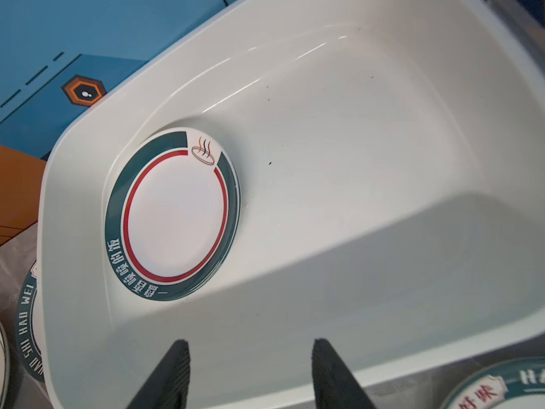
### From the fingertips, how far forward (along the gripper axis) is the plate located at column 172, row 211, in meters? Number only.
0.248

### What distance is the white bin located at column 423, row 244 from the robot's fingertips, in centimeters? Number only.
21.2

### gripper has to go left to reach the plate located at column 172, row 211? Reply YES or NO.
YES

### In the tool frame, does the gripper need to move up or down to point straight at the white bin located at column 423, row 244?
down

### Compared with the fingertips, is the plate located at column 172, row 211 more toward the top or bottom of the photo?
top

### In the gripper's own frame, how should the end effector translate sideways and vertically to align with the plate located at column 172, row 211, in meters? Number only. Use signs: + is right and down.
(-0.098, 0.084)

